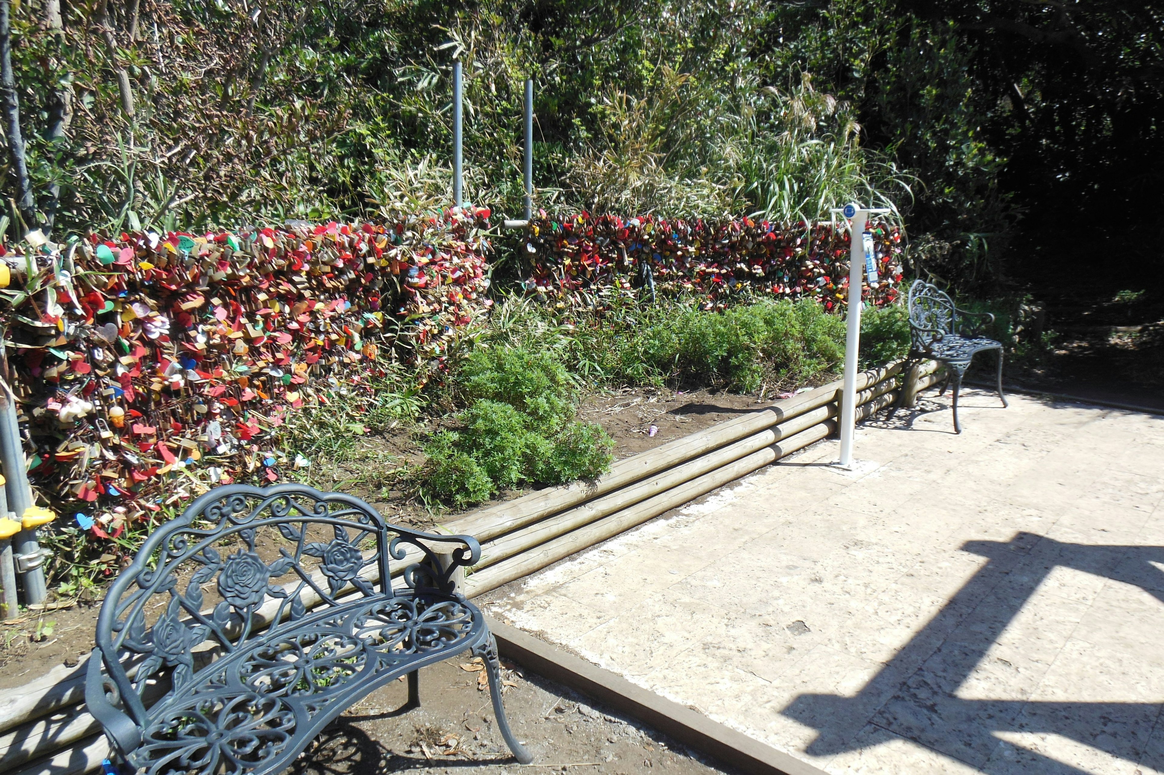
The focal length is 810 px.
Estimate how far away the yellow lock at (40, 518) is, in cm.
257.8
